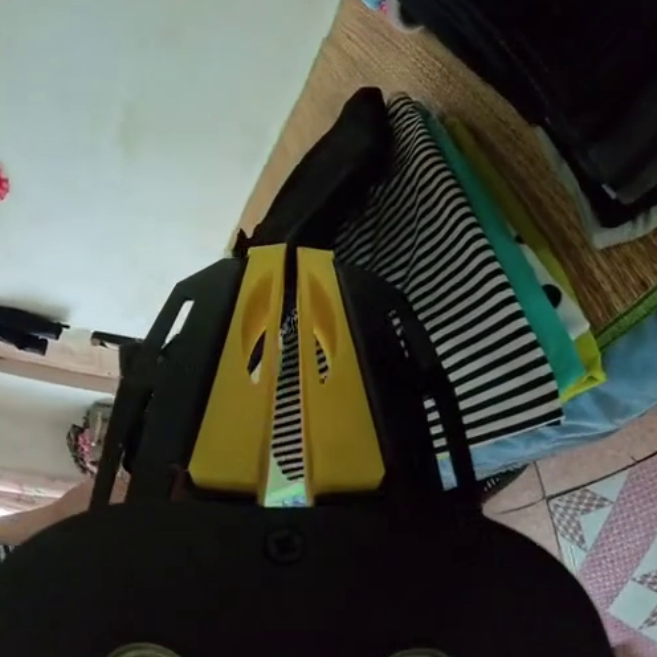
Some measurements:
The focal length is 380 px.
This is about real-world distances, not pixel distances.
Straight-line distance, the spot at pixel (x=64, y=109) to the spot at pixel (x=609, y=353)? I get 1835 mm.
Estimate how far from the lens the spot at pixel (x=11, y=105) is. 1016 mm.
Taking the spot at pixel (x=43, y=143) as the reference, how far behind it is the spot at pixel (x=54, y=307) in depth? The gap is 1042 mm.
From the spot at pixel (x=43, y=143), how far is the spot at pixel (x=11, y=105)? 233 mm or so.
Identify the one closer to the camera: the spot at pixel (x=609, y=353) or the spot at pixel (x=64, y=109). I'd say the spot at pixel (x=609, y=353).
